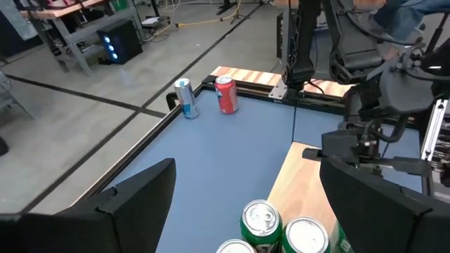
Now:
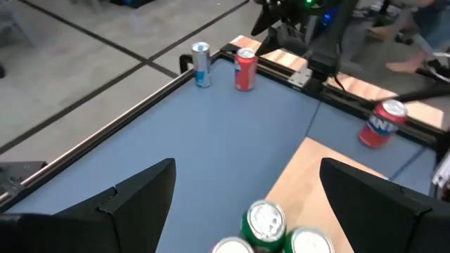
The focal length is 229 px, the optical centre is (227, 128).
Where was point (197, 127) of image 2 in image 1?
[192, 155]
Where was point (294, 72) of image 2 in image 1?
[272, 87]
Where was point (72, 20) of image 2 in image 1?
[65, 86]
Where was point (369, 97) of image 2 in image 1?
hidden
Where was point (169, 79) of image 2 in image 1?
[160, 119]
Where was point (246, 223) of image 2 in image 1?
[243, 225]
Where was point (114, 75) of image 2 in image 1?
[111, 128]
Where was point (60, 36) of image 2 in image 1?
[56, 103]
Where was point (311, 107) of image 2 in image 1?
[294, 115]
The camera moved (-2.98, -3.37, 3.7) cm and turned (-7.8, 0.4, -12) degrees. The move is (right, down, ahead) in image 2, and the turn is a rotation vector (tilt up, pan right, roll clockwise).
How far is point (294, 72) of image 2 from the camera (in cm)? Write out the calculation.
Match in image 1: (272, 87)
Lens distortion: small
Without the rotation = (272, 87) rotated by (7.8, -0.4, 12) degrees = (283, 65)
Parallax in x = 283 - 294 = -11 px
Pixels from centre = 283 - 227 = 56 px
Depth = (focal length * move right - pixels from centre * move ahead) / parallax = (229 * (-2.98) - 56 * 3.7) / (-11) = (-682.42 - 207.2) / (-11) = -889.62 / (-11) = 80.9 cm
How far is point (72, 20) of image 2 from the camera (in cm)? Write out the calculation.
Match in image 1: (65, 86)
Lens distortion: small
Without the rotation = (65, 86) rotated by (7.8, -0.4, 12) degrees = (71, 17)
Parallax in y = 17 - 20 = -3 px, too small to triangulate
Depth ≈ 302.3 cm
